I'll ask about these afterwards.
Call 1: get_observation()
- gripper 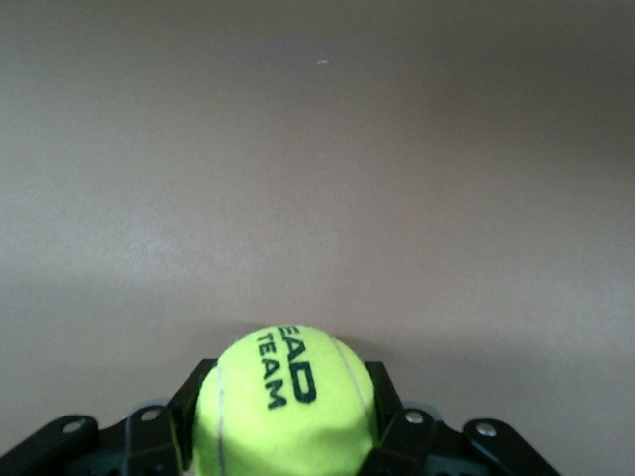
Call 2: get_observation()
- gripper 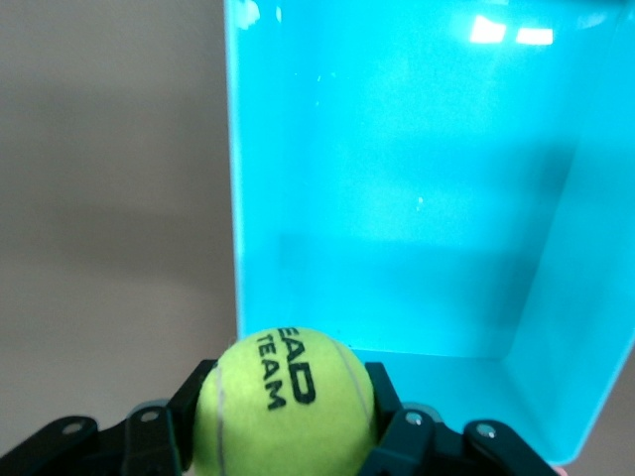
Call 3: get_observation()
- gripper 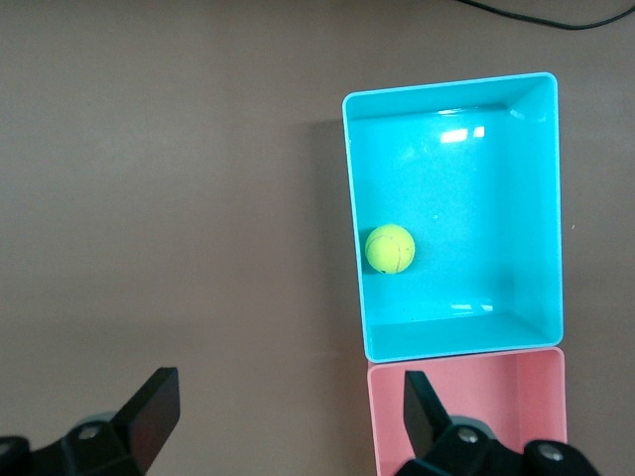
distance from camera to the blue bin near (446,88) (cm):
42.7
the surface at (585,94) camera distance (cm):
50.3
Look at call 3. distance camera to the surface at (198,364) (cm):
55.1
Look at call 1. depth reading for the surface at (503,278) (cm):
17.6
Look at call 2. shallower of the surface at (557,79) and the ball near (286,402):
ball near (286,402)
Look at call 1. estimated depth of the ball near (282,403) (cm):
11.2
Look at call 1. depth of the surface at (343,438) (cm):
10.9
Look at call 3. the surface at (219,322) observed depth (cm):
54.5
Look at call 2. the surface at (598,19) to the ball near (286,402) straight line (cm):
29.0
